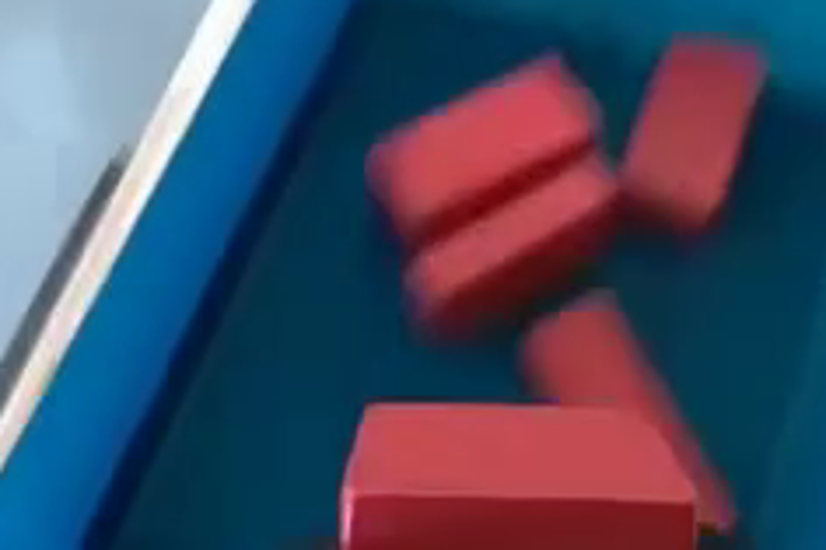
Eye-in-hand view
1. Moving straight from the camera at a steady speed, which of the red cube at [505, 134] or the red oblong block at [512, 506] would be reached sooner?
the red oblong block
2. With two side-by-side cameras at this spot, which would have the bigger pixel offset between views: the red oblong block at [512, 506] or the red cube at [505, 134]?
the red oblong block
